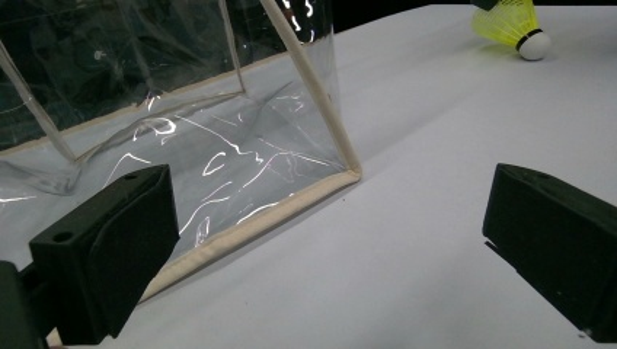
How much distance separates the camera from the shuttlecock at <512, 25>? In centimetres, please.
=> 32.9
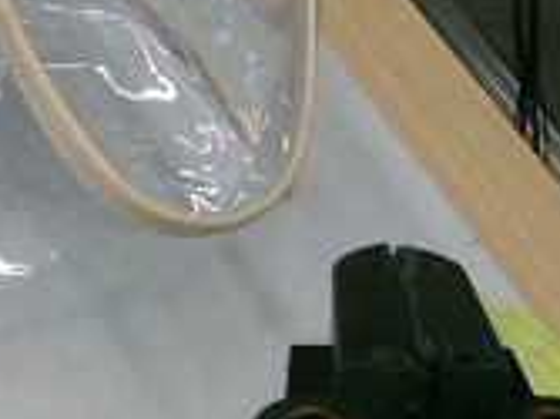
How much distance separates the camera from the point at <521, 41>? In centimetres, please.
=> 141.6
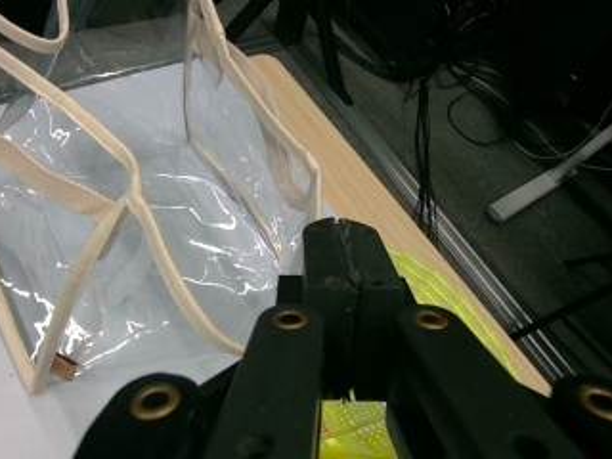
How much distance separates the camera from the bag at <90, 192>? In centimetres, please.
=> 25.0
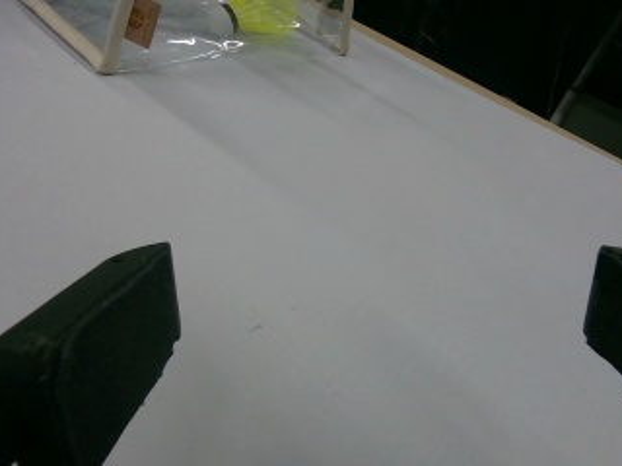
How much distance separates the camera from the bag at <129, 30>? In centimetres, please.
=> 30.3
